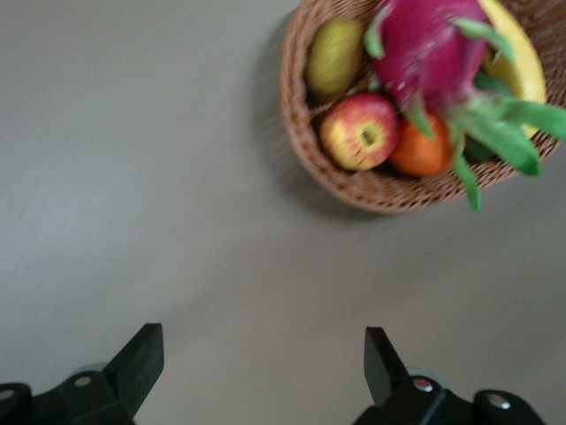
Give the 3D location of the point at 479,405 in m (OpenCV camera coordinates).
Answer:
(0.054, 0.053, 0.095)

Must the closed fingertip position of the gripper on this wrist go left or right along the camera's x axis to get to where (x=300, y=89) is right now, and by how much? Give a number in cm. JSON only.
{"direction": "right", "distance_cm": 2.3}

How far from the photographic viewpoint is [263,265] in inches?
15.37

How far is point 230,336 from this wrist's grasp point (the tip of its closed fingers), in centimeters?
25.2

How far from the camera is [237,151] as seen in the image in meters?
0.363

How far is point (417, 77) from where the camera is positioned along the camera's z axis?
0.941 feet

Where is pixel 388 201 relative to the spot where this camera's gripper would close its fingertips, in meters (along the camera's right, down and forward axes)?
(0.112, -0.077, 0.176)

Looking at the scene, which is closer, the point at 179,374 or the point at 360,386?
the point at 179,374

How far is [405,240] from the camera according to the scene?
0.419 m

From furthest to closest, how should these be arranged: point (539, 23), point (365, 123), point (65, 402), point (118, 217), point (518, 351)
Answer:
point (518, 351), point (539, 23), point (118, 217), point (365, 123), point (65, 402)

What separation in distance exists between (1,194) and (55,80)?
122 millimetres

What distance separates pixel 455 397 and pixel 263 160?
29.8 cm

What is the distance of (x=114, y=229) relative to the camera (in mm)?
353

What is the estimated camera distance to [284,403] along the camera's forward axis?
42.7cm

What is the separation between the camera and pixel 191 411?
40.5cm

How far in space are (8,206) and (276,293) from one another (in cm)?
28.6

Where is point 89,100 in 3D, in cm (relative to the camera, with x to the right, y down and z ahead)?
(-18.9, -11.2, 32.8)

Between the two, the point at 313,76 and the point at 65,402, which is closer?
the point at 65,402

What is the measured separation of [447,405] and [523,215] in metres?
0.435

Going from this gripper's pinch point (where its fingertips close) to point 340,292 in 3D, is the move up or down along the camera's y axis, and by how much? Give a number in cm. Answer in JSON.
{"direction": "down", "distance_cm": 3.0}

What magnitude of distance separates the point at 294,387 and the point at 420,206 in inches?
10.53

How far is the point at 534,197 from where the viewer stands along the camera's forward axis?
44.1cm

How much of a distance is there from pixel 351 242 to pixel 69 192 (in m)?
0.306

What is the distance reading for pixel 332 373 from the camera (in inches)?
17.02

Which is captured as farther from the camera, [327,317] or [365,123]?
[327,317]

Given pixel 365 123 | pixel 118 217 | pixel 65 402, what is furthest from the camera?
pixel 118 217

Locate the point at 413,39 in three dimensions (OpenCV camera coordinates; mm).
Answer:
(104, -145, 278)
